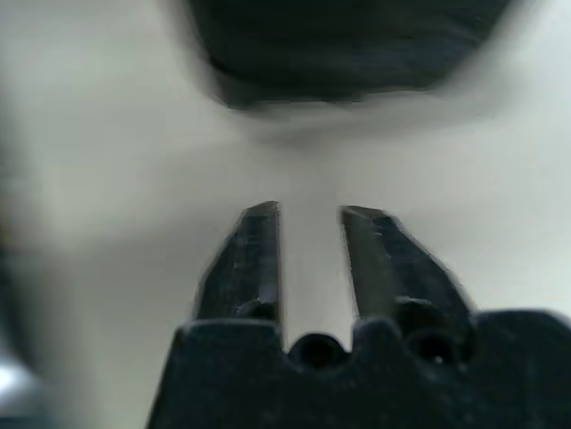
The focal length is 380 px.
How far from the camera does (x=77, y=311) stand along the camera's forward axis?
135mm

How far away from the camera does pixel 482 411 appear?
0.163 feet

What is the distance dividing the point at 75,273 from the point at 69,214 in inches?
0.95

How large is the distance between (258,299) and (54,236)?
0.375ft

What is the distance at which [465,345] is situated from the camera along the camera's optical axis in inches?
2.45

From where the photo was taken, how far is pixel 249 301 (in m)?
0.066

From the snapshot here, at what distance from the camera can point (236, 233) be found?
0.085 m

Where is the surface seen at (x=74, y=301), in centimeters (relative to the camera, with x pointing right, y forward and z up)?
(-7.4, 13.6, -3.1)

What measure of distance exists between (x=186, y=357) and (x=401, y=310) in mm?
37

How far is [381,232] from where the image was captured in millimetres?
83

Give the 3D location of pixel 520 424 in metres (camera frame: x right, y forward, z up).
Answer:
(0.029, 0.048, -0.026)

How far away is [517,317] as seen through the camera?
0.205ft

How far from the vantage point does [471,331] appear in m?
0.063

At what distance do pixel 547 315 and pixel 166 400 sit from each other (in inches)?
2.38

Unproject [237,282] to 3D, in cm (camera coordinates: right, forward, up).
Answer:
(-0.9, 7.0, -1.2)

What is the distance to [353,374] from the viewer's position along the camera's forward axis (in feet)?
0.179

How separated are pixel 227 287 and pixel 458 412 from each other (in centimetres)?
4.0
